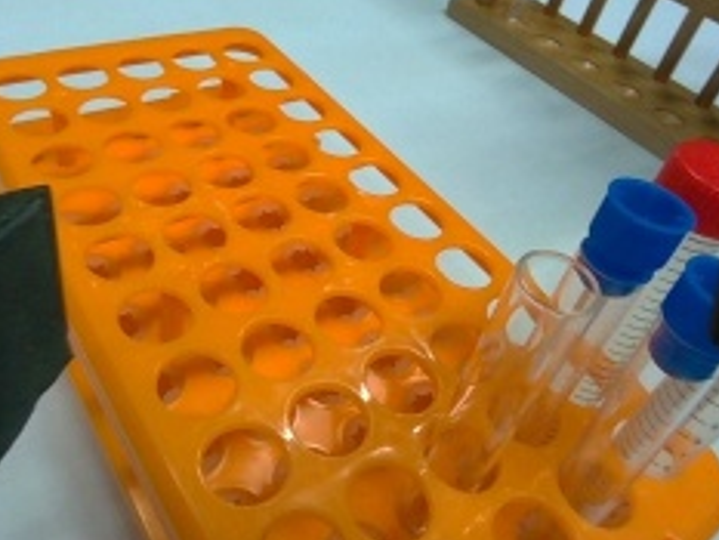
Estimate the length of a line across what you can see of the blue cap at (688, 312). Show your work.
Real size ≈ 2.2 cm
Edges: (688, 260), (688, 378)
Apparent size = 378 - 260 = 118 px
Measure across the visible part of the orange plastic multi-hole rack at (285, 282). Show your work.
Real size ≈ 12.9 cm
Edges: (139, 513), (440, 199)
Apparent size = √((440 - 139)² + (513 - 199)²) = 435 px
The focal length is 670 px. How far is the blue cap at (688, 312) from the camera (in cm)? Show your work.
Depth = focal length × real size / apparent size = 670 × 2.2 / 118 = 12.5 cm
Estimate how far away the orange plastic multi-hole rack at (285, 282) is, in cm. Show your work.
Depth = focal length × real size / apparent size = 670 × 12.9 / 435 = 19.9 cm
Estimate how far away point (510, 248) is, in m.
0.290
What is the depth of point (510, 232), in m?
0.298
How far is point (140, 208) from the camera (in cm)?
19.6
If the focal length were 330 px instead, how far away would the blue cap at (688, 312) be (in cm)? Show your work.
Depth = focal length × real size / apparent size = 330 × 2.2 / 118 = 6.2 cm
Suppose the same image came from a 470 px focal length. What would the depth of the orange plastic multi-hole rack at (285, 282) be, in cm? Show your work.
Depth = focal length × real size / apparent size = 470 × 12.9 / 435 = 13.9 cm
